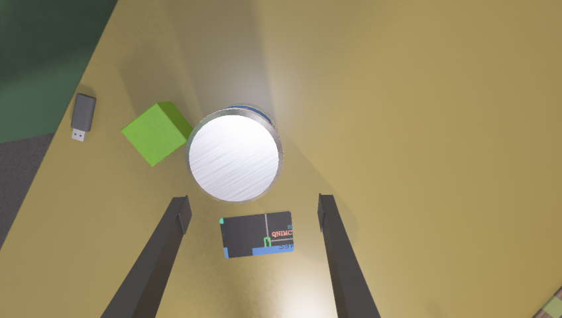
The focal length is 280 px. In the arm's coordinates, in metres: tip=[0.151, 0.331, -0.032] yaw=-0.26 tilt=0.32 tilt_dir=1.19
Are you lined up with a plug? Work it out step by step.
Plug: at (82, 116)
Where the gripper would land: (257, 171)
Offset right in the picture ≈ -0.183 m
Offset up in the picture ≈ 0.036 m
Picture right, in the arm's axes = (cos(yaw), sin(yaw)) = (cos(-0.26), sin(-0.26)) = (0.966, -0.257)
Picture up, in the arm's axes = (-sin(yaw), cos(yaw)) = (0.257, 0.966)
Move = offset right · picture right + offset up · picture up = -0.183 · (0.966, -0.257) + 0.036 · (0.257, 0.966) = (-0.168, 0.082) m
Target = tip + move = (0.151, 0.331) + (-0.168, 0.082) = (-0.017, 0.413) m
Length of the move = √((-0.168)² + 0.082²) = 0.187 m
Lined up (within 0.02 m)? 0.187 ≥ 0.02, so no
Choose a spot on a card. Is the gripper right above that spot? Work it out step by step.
Card: at (257, 234)
Where the gripper would land: (257, 171)
Offset right in the picture ≈ -0.007 m
Offset up in the picture ≈ -0.111 m
Picture right, in the arm's axes = (cos(yaw), sin(yaw)) = (cos(-0.26), sin(-0.26)) = (0.966, -0.257)
Picture up, in the arm's axes = (-sin(yaw), cos(yaw)) = (0.257, 0.966)
Move = offset right · picture right + offset up · picture up = -0.007 · (0.966, -0.257) + (-0.111) · (0.257, 0.966) = (-0.035, -0.105) m
Target = tip + move = (0.151, 0.331) + (-0.035, -0.105) = (0.116, 0.226) m
Length of the move = √((-0.035)² + (-0.105)²) = 0.111 m
Lined up (within 0.02 m)? 0.111 ≥ 0.02, so no
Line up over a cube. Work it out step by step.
Cube: at (158, 132)
Where the gripper would land: (257, 171)
Offset right in the picture ≈ -0.094 m
Offset up in the picture ≈ 0.023 m
Picture right, in the arm's axes = (cos(yaw), sin(yaw)) = (cos(-0.26), sin(-0.26)) = (0.966, -0.257)
Picture up, in the arm's axes = (-sin(yaw), cos(yaw)) = (0.257, 0.966)
Move = offset right · picture right + offset up · picture up = -0.094 · (0.966, -0.257) + 0.023 · (0.257, 0.966) = (-0.085, 0.046) m
Target = tip + move = (0.151, 0.331) + (-0.085, 0.046) = (0.066, 0.377) m
Length of the move = √((-0.085)² + 0.046²) = 0.097 m
Lined up before the move (within 0.02 m)? 0.097 ≥ 0.02, so no
